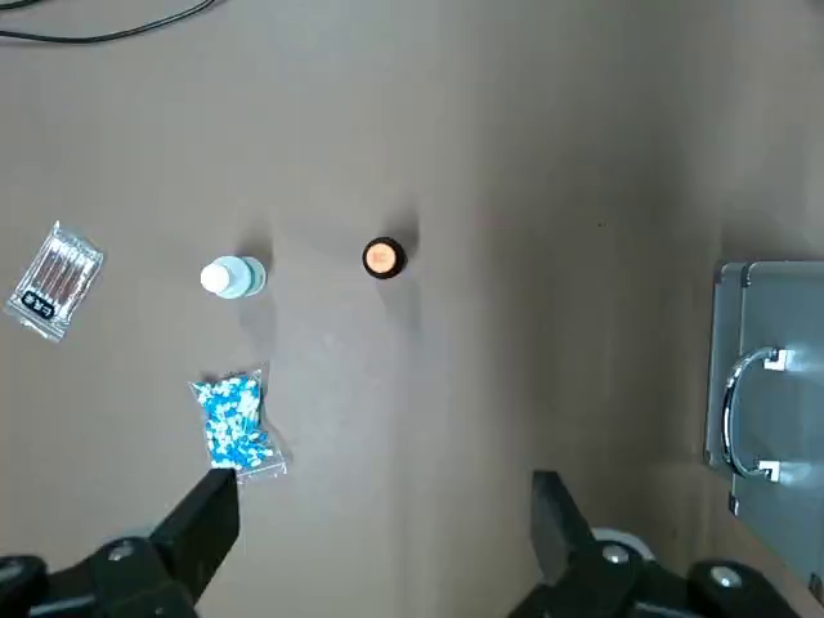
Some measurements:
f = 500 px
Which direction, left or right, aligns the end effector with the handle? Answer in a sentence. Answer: To grasp the handle, the jaws have to slide right.
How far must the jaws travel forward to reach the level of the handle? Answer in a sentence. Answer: In the pointing direction, the distance still to close between the jaws and the handle is 0.268 m.
